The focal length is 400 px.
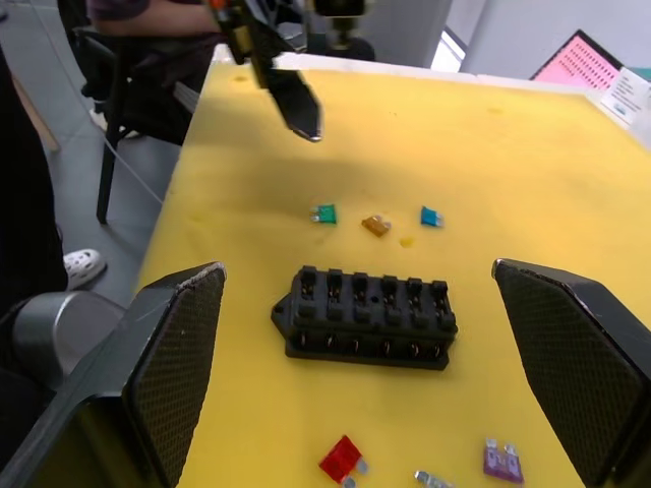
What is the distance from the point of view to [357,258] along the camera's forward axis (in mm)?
286

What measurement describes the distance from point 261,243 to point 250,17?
15.4 cm

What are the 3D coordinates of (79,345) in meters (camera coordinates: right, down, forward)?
(-0.227, 0.096, 0.363)

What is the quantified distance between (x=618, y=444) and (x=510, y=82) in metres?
0.656

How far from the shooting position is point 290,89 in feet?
0.982

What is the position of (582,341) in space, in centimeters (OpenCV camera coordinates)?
(4.5, 1.8, 6.9)

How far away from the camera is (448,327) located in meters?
0.218

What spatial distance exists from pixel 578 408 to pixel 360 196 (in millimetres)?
274

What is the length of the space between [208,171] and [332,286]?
6.67 inches

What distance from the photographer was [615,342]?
63 mm

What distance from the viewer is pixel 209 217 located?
0.296m

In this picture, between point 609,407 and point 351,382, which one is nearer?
point 609,407

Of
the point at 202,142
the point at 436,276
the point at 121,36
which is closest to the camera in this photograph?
the point at 436,276

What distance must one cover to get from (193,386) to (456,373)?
0.191 m

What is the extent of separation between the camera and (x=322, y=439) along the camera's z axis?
0.646 feet

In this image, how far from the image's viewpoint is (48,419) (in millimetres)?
55

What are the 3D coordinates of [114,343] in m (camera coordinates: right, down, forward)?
(-0.034, 0.016, 0.063)

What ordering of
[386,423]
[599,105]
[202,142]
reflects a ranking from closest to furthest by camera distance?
[386,423] → [202,142] → [599,105]

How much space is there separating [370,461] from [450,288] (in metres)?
0.130

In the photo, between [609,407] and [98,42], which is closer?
[609,407]

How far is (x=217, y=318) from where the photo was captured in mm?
99

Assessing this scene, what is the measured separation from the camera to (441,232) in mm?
318

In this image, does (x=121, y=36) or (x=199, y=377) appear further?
(x=121, y=36)
